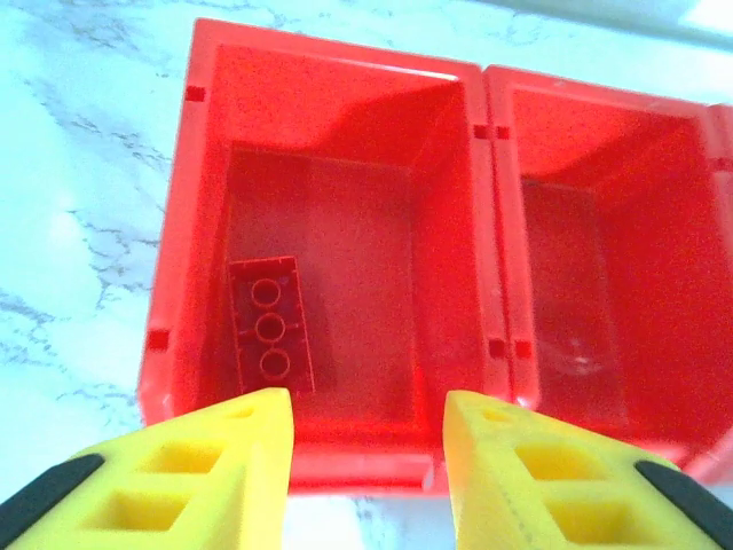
Depth to the bin seen at column 333, row 108, please. (in mm) A rough figure will do.

207 mm

Where along the depth axis is the point at column 694, row 187, counting from the camera? (in mm) A rough figure will do.

215 mm

What's nearer the camera in this picture, the point at column 485, row 425 or the point at column 96, row 109?

the point at column 485, row 425

Looking at this photo, what's the depth of the point at column 32, row 69? (in mm) A rough figure will do.

234 mm

From the camera, how far is the point at column 707, row 61? (in mm) A rough figure will do.

350 mm

